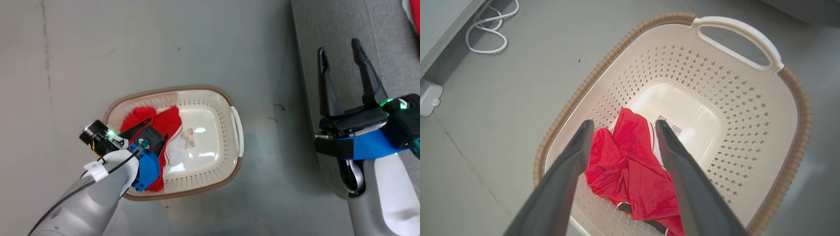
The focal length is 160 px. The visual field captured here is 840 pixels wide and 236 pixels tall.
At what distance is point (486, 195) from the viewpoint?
1.130 feet

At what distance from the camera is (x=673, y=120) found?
1.041ft

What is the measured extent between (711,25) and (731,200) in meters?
0.214

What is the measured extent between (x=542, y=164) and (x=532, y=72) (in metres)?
0.297

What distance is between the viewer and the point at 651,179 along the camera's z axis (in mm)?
246

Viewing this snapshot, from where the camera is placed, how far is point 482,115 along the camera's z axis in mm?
386

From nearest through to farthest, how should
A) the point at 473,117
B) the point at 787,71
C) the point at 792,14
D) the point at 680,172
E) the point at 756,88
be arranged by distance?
the point at 680,172 < the point at 787,71 < the point at 756,88 < the point at 792,14 < the point at 473,117

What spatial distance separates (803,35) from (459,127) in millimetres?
835

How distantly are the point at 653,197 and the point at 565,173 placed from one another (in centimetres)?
21.0

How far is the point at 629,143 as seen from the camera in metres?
0.273

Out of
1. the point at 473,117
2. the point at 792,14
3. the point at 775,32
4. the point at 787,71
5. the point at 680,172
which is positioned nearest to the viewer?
the point at 680,172

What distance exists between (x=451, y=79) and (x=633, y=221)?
23.60 inches

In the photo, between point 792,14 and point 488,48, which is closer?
point 792,14

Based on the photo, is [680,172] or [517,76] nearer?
[680,172]

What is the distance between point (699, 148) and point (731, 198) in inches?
4.44

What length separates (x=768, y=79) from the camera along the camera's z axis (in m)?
0.189

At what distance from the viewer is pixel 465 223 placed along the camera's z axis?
0.338 metres

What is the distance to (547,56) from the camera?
39.8 centimetres

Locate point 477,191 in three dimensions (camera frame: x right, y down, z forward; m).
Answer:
(-0.350, 0.181, 0.349)

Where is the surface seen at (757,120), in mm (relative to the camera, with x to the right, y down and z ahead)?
(180, 11, 224)

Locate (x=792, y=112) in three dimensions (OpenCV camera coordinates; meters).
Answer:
(0.181, -0.001, 0.171)

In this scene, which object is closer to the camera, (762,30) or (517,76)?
(762,30)

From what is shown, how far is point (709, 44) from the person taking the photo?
21.1cm
